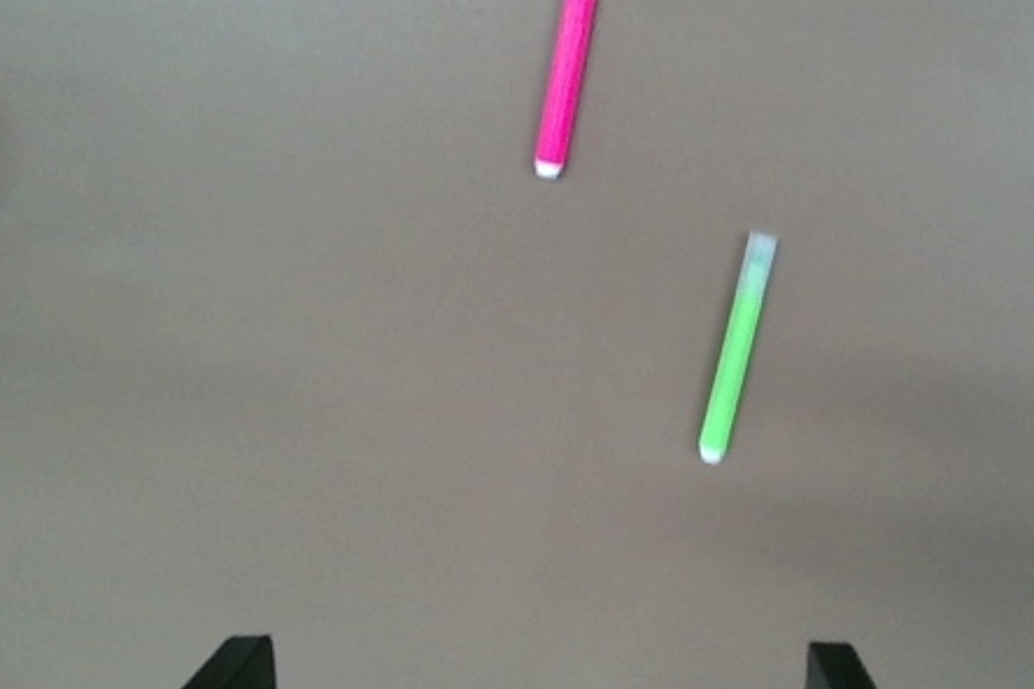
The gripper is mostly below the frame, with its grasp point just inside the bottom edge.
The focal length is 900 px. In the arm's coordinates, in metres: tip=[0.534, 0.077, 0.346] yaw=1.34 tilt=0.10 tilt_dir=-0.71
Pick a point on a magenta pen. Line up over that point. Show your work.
Magenta pen: at (571, 47)
Going straight down, the gripper lands at: (615, 313)
Offset right in the picture ~ -0.022 m
Offset up in the picture ~ 0.144 m
Picture right, in the arm's axes = (cos(yaw), sin(yaw)) = (cos(1.34), sin(1.34)) = (0.229, 0.973)
Picture up, in the arm's axes = (-sin(yaw), cos(yaw)) = (-0.973, 0.229)
Move = offset right * picture right + offset up * picture up = -0.022 * (0.229, 0.973) + 0.144 * (-0.973, 0.229) = (-0.145, 0.012) m
Target = tip + move = (0.534, 0.077) + (-0.145, 0.012) = (0.389, 0.089) m
Distance to move = sqrt((-0.145)**2 + 0.012**2) = 0.145 m
Already lined up (within 0.02 m)? 0.145 >= 0.02, so no
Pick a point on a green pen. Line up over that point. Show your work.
Green pen: at (734, 350)
Going straight down, the gripper lands at: (615, 313)
Offset right in the picture ~ 0.066 m
Offset up in the picture ~ -0.019 m
Picture right, in the arm's axes = (cos(yaw), sin(yaw)) = (cos(1.34), sin(1.34)) = (0.229, 0.973)
Picture up, in the arm's axes = (-sin(yaw), cos(yaw)) = (-0.973, 0.229)
Move = offset right * picture right + offset up * picture up = 0.066 * (0.229, 0.973) + (-0.019) * (-0.973, 0.229) = (0.034, 0.060) m
Target = tip + move = (0.534, 0.077) + (0.034, 0.060) = (0.568, 0.137) m
Distance to move = sqrt(0.034**2 + 0.060**2) = 0.069 m
Already lined up (within 0.02 m)? 0.069 >= 0.02, so no
